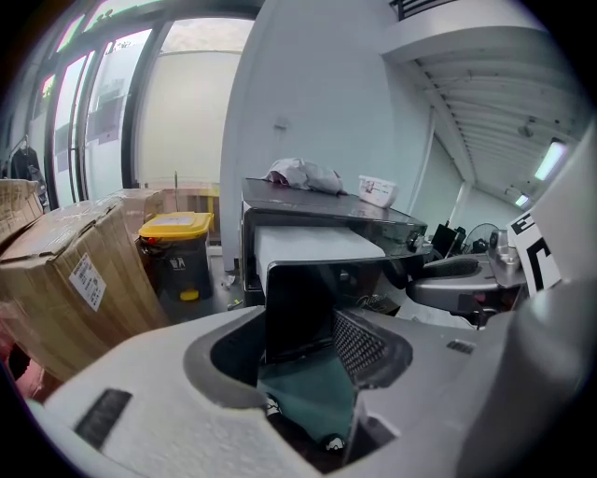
pixel column 223, row 172–pixel column 356, row 296 distance (millimeters): 1033
viewer distance to pixel column 331, row 175 (millimeters): 478
straight-line distance pixel column 245, row 171 to pixel column 298, row 166 (millimeters): 624
